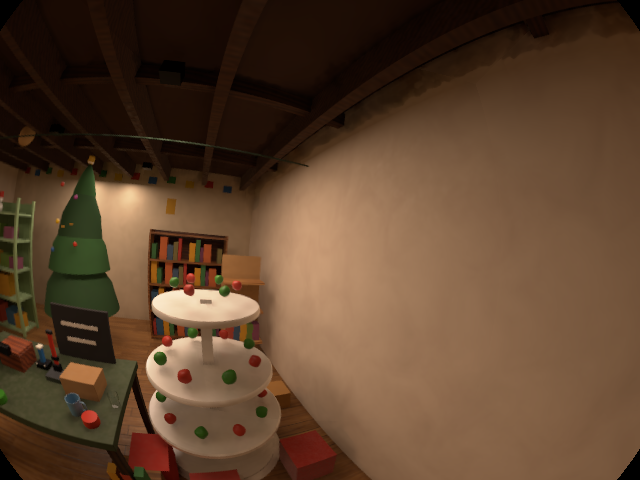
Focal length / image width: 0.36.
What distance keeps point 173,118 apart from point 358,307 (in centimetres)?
268.1

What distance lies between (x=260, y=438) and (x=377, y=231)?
1.65 metres

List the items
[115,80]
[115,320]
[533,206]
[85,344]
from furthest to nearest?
[115,320] > [85,344] > [115,80] > [533,206]

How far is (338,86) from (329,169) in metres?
0.83

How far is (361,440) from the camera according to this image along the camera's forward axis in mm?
1300

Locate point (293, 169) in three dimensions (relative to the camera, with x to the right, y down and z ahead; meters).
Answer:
(-0.343, -0.913, 2.877)

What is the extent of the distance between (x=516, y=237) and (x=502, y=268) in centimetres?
14.6

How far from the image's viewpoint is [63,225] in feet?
5.18

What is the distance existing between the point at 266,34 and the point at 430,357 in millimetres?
2095

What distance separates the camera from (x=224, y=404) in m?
0.99

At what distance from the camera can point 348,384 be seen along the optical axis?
1550 mm

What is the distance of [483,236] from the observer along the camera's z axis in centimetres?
85.6

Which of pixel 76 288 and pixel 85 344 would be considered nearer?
pixel 85 344

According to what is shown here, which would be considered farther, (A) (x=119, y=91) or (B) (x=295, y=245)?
(B) (x=295, y=245)

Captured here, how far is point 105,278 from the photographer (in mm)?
2152

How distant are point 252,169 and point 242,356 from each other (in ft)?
9.44

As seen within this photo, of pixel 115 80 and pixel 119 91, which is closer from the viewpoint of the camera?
pixel 115 80

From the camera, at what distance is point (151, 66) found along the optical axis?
1.05m

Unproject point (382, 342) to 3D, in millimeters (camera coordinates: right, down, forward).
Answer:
(397, 651, 1329)

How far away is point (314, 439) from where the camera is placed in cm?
135.8

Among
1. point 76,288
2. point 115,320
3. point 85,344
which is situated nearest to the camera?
point 85,344

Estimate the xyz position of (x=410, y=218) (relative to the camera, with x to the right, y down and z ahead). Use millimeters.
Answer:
(519, -123, 1248)

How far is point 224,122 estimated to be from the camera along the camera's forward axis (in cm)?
217.8
